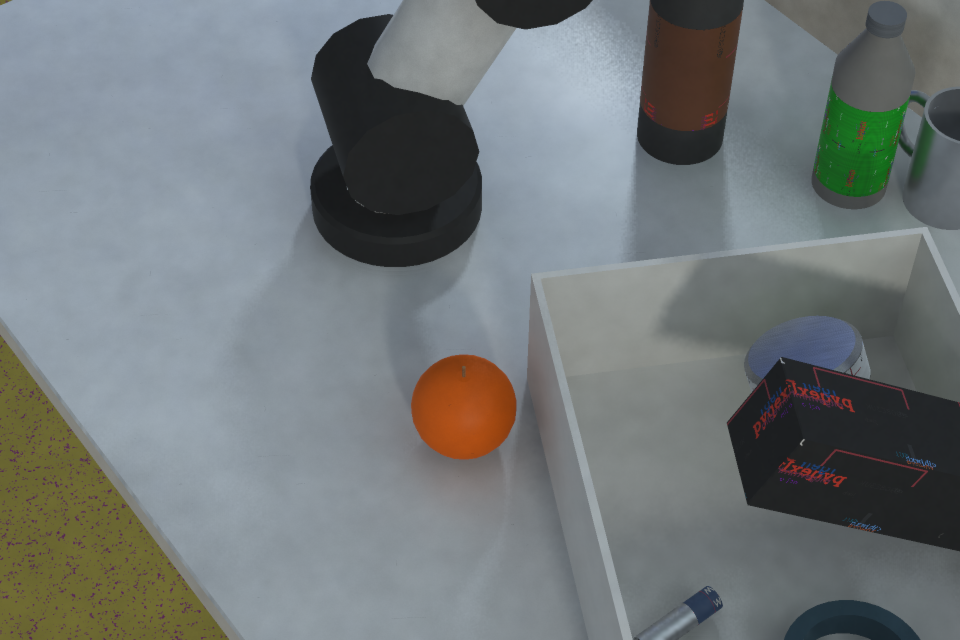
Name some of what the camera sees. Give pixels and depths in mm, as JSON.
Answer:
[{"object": "mug", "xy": [934, 160], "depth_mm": 1433}]

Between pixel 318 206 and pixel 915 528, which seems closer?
pixel 915 528

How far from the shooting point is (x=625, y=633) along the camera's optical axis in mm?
1082

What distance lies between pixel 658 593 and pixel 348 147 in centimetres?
41.0

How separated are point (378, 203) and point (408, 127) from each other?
79mm

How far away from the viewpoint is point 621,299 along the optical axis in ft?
4.292

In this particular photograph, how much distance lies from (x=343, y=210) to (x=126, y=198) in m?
0.198

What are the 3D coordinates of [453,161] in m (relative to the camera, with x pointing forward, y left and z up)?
(1.383, 0.021, 0.124)

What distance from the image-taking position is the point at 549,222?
4.856 ft

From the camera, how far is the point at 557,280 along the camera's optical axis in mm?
1280

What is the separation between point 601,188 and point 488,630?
0.446 meters

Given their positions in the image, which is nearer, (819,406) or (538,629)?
(819,406)

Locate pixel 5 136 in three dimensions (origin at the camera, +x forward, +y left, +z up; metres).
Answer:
(1.545, 0.416, 0.161)

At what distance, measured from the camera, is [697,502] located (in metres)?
1.289

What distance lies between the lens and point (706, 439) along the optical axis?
4.354 feet

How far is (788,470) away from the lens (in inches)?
43.26

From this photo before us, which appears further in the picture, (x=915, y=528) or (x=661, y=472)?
(x=661, y=472)

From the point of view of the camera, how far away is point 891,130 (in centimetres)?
143.1
